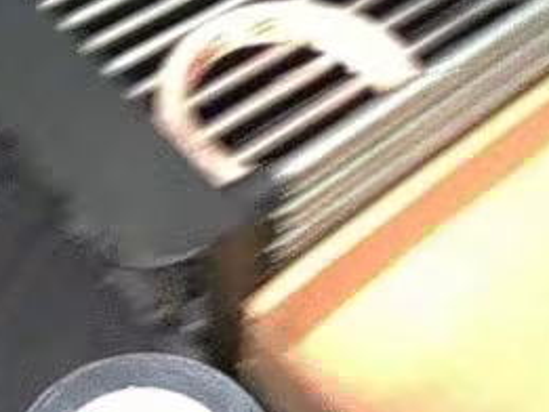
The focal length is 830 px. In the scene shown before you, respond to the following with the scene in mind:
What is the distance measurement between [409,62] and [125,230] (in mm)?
158

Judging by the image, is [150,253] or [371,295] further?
[371,295]

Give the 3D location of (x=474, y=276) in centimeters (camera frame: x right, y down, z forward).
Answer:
(6.6, 2.3, 28.0)

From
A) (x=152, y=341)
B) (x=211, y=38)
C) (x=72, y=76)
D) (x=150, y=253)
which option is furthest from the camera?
(x=211, y=38)

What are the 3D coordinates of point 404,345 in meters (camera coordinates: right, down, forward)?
(0.041, 0.044, 0.264)

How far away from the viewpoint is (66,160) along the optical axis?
192 mm

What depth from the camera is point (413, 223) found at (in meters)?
0.27

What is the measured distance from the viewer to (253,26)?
12.46 inches

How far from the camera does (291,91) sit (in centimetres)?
31.3

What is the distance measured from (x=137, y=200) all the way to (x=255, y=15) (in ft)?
0.49

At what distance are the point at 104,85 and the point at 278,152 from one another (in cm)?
10.8

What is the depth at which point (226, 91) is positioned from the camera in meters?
0.31

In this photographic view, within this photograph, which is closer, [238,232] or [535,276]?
[238,232]

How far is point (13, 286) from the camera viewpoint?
27.0 cm

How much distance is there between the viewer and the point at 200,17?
1.077 ft

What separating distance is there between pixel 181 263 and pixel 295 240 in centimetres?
5.6

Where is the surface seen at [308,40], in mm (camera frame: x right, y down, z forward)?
(13, -64, 322)

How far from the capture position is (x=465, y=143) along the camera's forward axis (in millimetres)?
263

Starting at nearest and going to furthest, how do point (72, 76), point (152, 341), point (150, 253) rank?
point (150, 253) → point (72, 76) → point (152, 341)

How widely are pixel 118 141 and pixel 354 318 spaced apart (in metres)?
0.11

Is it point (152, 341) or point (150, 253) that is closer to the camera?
point (150, 253)

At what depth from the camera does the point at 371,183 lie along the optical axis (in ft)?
0.79

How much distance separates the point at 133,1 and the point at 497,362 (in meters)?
0.20
